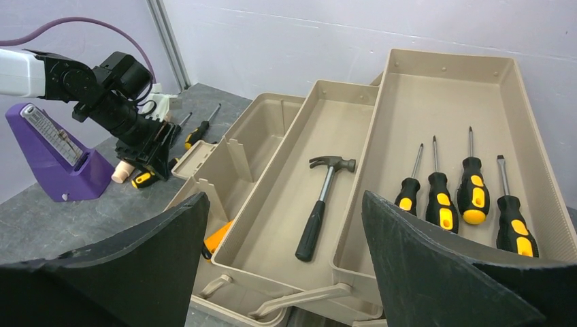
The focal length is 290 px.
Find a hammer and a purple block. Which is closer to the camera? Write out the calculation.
Hammer: at (323, 204), depth ≈ 36.8 cm
Purple block: at (51, 153), depth ≈ 53.1 cm
Depths: 36.8 < 53.1
Closer to the camera: hammer
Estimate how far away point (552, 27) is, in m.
0.381
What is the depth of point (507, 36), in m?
0.411
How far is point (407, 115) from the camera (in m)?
0.394
